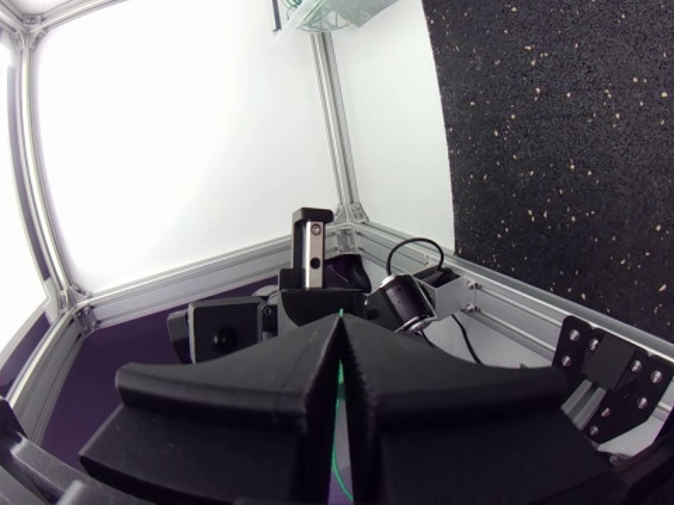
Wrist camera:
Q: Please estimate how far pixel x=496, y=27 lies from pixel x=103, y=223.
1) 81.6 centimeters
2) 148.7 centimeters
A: 1)
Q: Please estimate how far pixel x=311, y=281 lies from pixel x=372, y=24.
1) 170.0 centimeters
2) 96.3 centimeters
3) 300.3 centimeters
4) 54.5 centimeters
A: 4)
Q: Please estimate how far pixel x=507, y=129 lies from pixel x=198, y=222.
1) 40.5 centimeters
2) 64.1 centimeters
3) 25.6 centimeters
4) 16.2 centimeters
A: 2)
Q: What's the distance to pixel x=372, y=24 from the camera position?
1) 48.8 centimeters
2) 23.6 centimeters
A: 1)
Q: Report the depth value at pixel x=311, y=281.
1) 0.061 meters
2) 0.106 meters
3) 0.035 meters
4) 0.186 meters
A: 4)
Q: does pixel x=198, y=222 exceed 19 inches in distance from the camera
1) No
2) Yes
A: 2)
